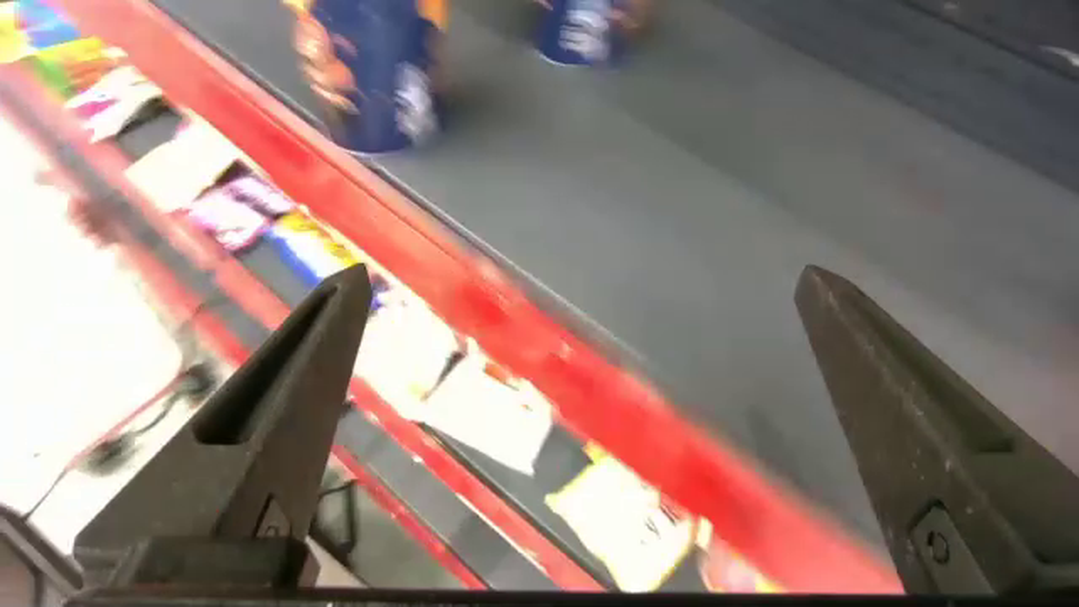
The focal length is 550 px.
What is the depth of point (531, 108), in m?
0.32
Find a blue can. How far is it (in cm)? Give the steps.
Position in the image: (368, 41)
Edge pixels: (307, 76), (435, 76)
Span in the image = 435 - 307 = 128 px
True span ≈ 5.7 cm
Depth = focal length · true span / span in the image = 550 · 5.7 / 128 = 24.5 cm
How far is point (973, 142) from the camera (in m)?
0.36
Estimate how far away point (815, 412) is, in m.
0.24
